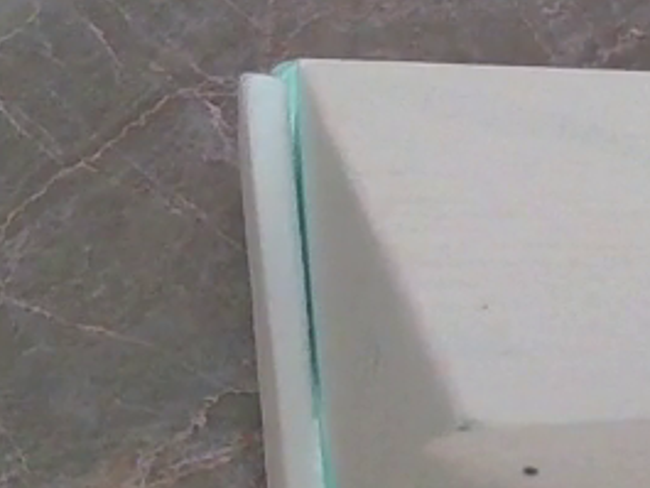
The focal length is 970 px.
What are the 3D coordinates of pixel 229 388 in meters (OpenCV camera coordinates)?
(-0.017, 0.027, 0.177)

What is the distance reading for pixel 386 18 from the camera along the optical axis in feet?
0.706

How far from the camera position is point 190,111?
19.9 centimetres

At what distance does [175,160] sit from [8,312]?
0.043 meters

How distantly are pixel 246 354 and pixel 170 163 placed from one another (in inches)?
1.63

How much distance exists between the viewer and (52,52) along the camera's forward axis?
20.0cm

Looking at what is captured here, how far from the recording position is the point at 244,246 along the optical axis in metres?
0.189

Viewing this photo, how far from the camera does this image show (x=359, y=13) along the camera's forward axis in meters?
0.215

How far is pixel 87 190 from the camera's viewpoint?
0.190 m

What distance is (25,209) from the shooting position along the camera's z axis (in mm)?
186

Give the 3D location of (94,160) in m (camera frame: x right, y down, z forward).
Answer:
(-0.044, -0.015, 0.192)

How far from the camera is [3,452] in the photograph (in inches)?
6.62

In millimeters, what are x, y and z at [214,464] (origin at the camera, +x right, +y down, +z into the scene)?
(-20, 39, 172)

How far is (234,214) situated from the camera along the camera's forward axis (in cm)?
19.2
